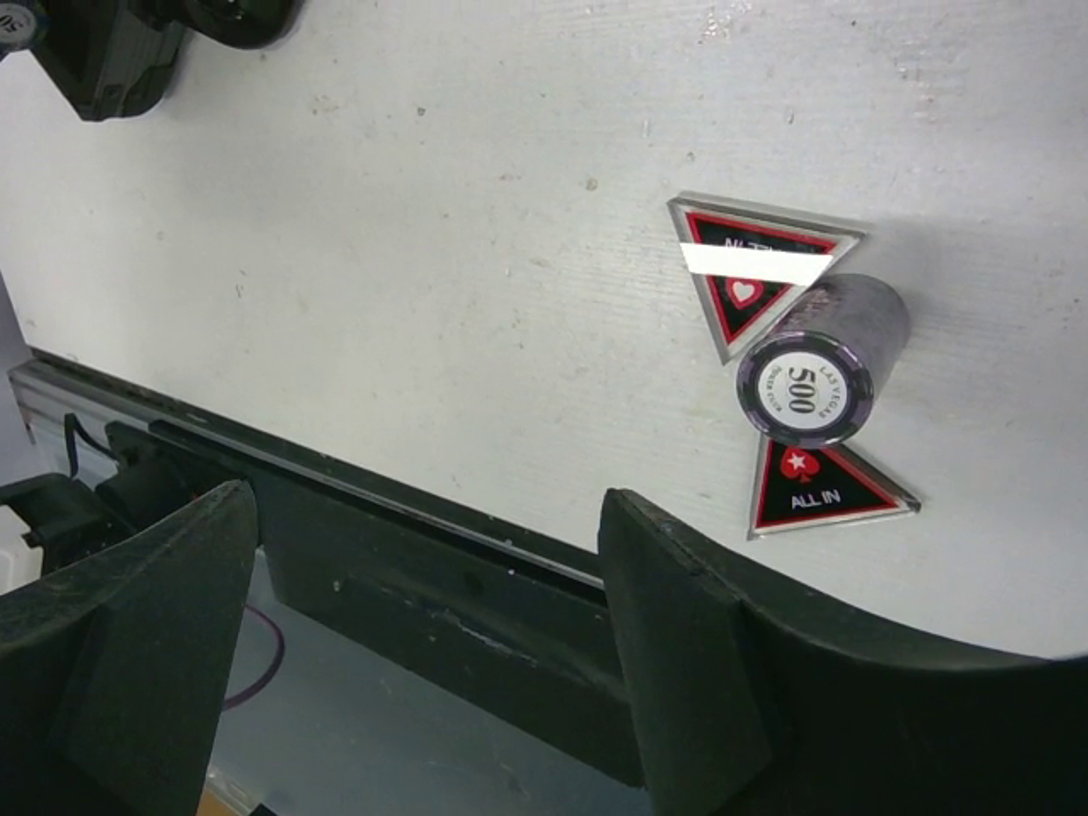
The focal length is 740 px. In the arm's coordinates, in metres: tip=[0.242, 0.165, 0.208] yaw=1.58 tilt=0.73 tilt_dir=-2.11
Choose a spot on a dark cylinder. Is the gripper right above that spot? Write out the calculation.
Dark cylinder: pixel (818, 366)
Where the gripper would land: (734, 255)
Gap right in the picture ≈ 0.047 m
Gap up in the picture ≈ -0.009 m
Picture right, in the arm's axes = (cos(yaw), sin(yaw)) = (cos(1.58), sin(1.58)) = (-0.009, 1.000)
Picture up, in the arm's axes = (-sin(yaw), cos(yaw)) = (-1.000, -0.009)
Move = gap right * picture right + gap up * picture up = 0.047 * (-0.009, 1.000) + (-0.009) * (-1.000, -0.009) = (0.009, 0.047) m
Goal = tip + move = (0.242, 0.165) + (0.009, 0.047) = (0.251, 0.212) m
Length of the move = sqrt(0.009^2 + 0.047^2) = 0.048 m
Lined up (within 0.02 m)? 0.048 >= 0.02, so no
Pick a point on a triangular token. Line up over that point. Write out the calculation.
Triangular token: pixel (823, 488)
Where the gripper would land: (734, 255)
Gap right in the picture ≈ 0.054 m
Gap up in the picture ≈ -0.087 m
Picture right, in the arm's axes = (cos(yaw), sin(yaw)) = (cos(1.58), sin(1.58)) = (-0.009, 1.000)
Picture up, in the arm's axes = (-sin(yaw), cos(yaw)) = (-1.000, -0.009)
Move = gap right * picture right + gap up * picture up = 0.054 * (-0.009, 1.000) + (-0.087) * (-1.000, -0.009) = (0.087, 0.055) m
Goal = tip + move = (0.242, 0.165) + (0.087, 0.055) = (0.329, 0.220) m
Length of the move = sqrt(0.087^2 + 0.055^2) = 0.103 m
Lined up before moving (within 0.02 m)? 0.103 >= 0.02, so no
